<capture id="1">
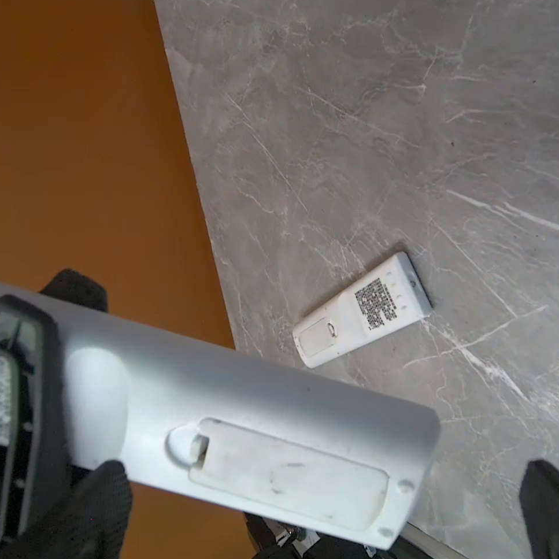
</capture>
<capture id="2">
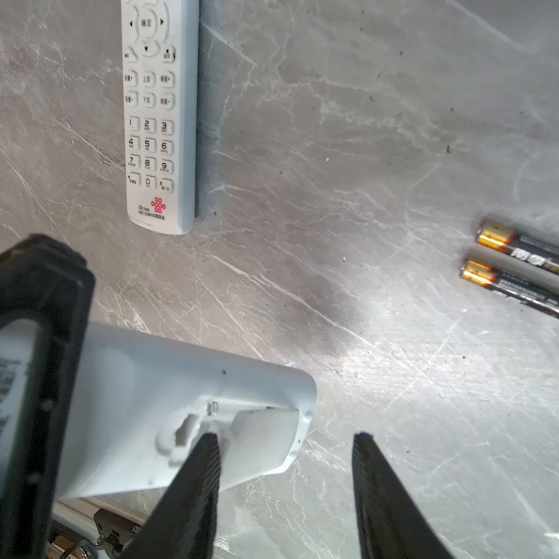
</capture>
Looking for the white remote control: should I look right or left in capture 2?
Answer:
left
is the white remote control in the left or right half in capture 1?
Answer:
right
